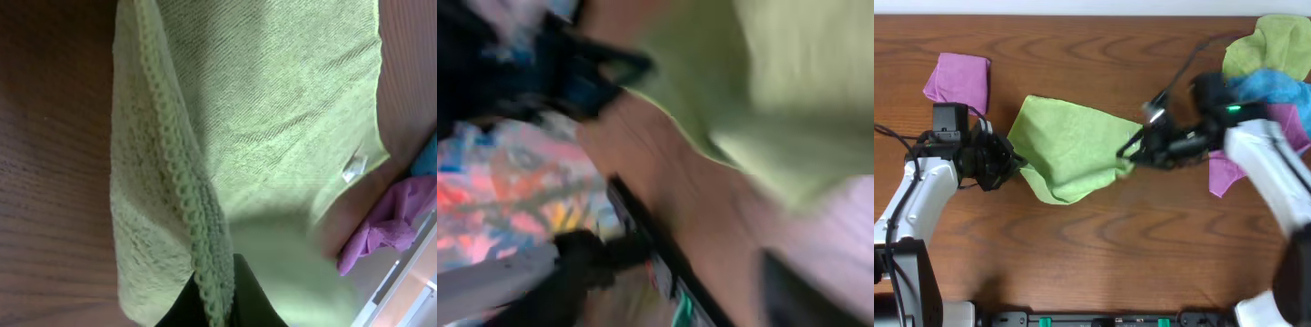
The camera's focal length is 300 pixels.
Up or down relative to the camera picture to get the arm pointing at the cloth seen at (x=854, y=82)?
Up
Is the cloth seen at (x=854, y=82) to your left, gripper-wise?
No
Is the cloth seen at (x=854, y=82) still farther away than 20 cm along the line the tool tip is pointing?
No
